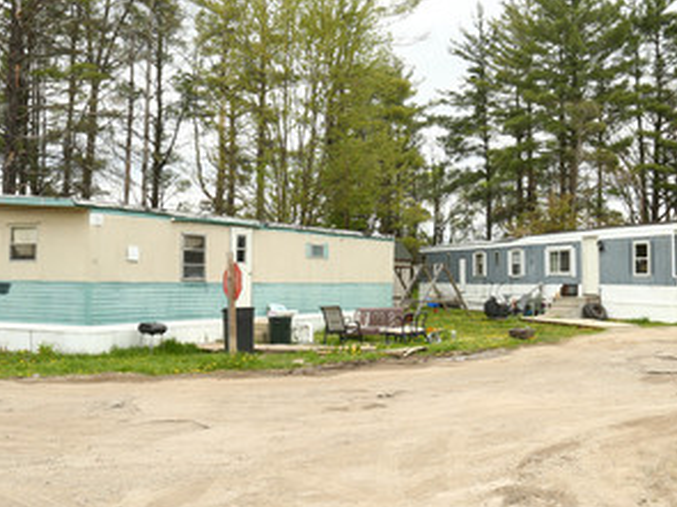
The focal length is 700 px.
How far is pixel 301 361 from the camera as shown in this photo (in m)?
14.0

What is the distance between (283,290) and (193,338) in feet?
8.80

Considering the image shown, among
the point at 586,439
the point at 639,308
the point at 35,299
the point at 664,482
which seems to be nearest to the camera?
the point at 664,482

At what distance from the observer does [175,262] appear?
16.7 metres

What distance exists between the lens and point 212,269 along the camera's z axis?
17450 millimetres

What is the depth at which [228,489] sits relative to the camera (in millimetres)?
5922

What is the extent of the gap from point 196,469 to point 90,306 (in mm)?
9452

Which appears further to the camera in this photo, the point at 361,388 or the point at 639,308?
the point at 639,308

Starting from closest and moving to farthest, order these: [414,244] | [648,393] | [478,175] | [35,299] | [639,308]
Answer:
[648,393] < [35,299] < [639,308] < [414,244] < [478,175]

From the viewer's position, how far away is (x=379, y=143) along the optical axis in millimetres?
24725

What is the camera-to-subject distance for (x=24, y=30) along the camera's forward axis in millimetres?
24095

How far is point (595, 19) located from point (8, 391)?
3243 cm

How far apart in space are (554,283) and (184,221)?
15.4m

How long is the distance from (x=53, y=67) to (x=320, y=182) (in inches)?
365

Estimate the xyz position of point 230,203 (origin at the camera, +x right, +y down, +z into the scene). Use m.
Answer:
(-3.54, -1.78, 25.63)

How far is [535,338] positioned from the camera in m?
18.4

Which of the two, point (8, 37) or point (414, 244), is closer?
point (8, 37)

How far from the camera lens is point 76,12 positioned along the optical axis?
86.3 ft

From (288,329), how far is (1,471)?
10442 mm

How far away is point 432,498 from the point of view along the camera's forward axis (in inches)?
215

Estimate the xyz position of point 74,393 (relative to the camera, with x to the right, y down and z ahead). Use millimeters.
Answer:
(-3679, 2010, 11194)

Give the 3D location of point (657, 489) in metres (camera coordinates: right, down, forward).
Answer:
(2.59, 1.94, 5.39)

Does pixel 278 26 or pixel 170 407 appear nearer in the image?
pixel 170 407
